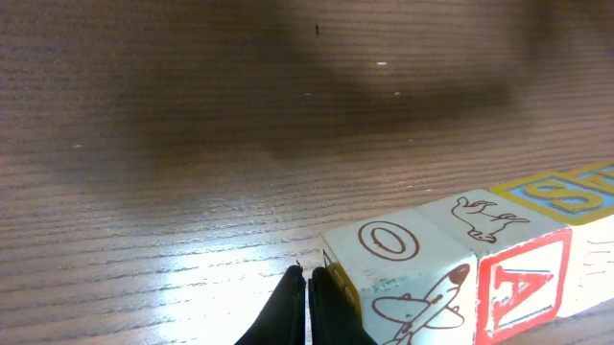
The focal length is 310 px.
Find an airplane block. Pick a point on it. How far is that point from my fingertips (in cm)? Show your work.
Where the fingertips would meet: pixel (306, 282), depth ~ 9.5 cm
Airplane block: pixel (401, 267), depth ~ 8.0 cm
Ahead = object depth - fingertip depth = 8.0 - 9.5 = -1.5 cm
Right of the fingertips ~ 2.5 cm
Down from the fingertips ~ -0.9 cm
Total distance = sqrt(ahead**2 + right**2 + down**2) = sqrt((-1.5)**2 + 2.5**2 + (-0.9)**2) = 3.1 cm
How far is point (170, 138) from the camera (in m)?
0.14
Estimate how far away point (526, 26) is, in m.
0.19
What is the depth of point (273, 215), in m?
0.15
